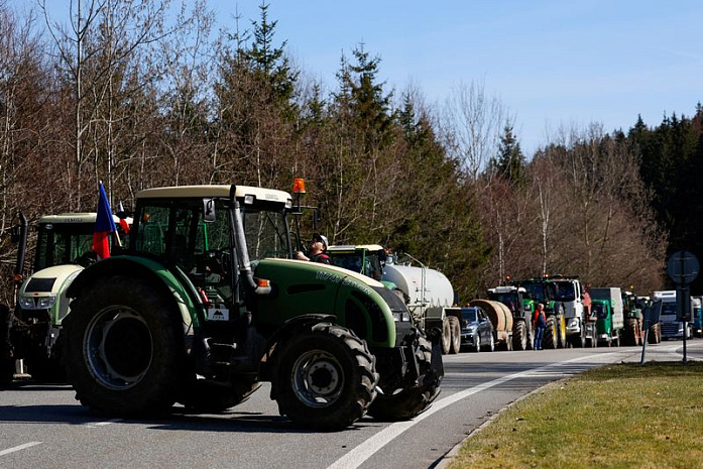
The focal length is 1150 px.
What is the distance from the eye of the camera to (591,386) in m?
18.8

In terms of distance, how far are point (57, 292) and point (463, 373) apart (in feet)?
29.2

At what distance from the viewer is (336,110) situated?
5453 centimetres

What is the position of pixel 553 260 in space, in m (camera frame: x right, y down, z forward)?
(12.90, 1.68, 73.50)

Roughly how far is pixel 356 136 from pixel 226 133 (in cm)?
1280

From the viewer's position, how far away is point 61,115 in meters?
33.1

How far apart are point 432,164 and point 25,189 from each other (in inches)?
1464

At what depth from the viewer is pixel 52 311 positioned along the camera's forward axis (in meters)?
18.3

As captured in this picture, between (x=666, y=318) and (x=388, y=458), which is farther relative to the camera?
(x=666, y=318)

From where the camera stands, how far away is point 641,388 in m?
18.1

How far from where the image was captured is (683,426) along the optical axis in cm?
1235

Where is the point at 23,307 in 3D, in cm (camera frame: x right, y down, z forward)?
(-521, 115, 1827)

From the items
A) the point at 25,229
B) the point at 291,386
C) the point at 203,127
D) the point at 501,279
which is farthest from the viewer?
the point at 501,279

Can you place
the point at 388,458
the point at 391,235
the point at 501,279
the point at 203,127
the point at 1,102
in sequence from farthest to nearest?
the point at 501,279
the point at 391,235
the point at 203,127
the point at 1,102
the point at 388,458

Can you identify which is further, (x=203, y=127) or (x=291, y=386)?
(x=203, y=127)

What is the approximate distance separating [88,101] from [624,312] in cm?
3293

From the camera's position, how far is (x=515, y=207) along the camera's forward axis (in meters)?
75.2

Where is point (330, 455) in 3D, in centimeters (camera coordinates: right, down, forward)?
(-19, 198, 1032)

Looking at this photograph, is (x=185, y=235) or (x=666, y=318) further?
(x=666, y=318)

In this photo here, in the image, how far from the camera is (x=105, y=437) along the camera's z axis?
11398mm

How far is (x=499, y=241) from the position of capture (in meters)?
68.1

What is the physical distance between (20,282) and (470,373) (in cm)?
925

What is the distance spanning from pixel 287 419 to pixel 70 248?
7799 millimetres
